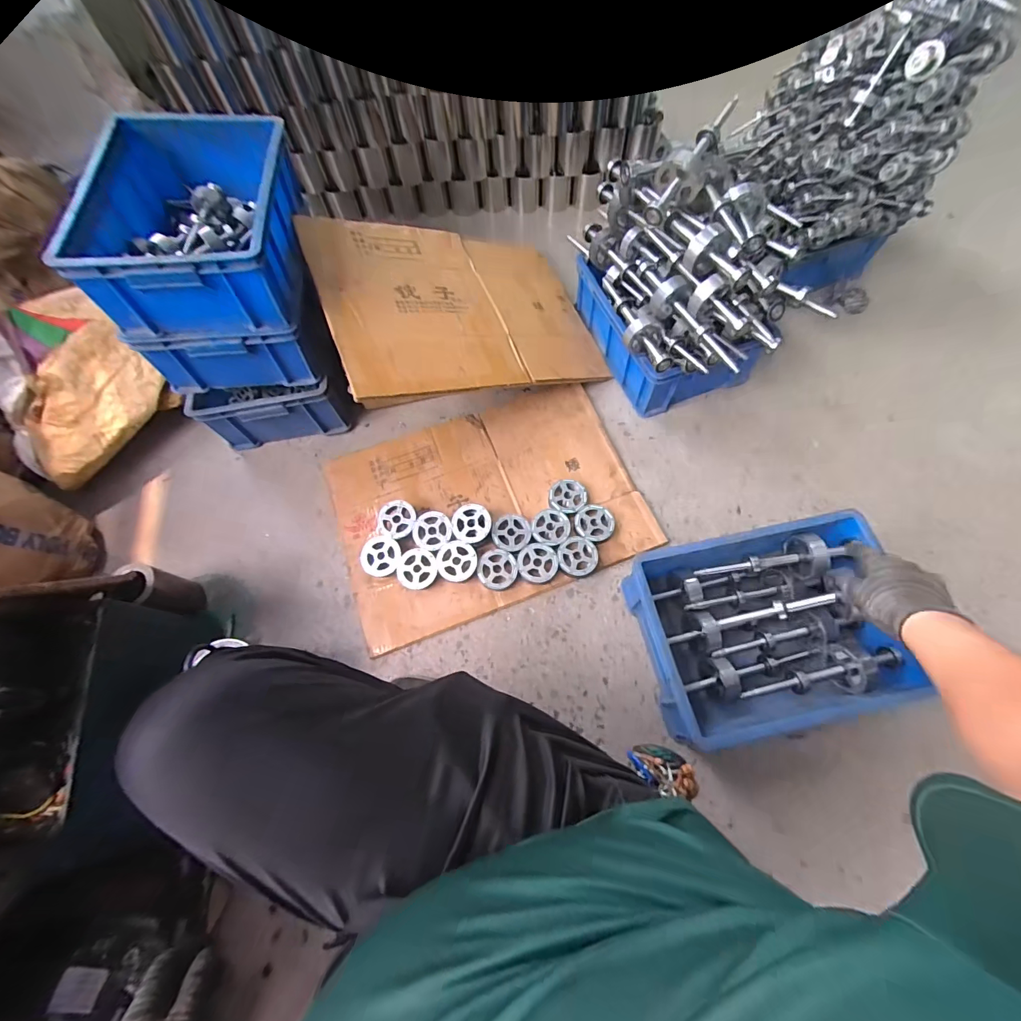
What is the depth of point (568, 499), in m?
0.90
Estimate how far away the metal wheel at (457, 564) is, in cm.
84.7
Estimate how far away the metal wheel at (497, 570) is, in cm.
85.4
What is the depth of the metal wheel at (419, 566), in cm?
85.7
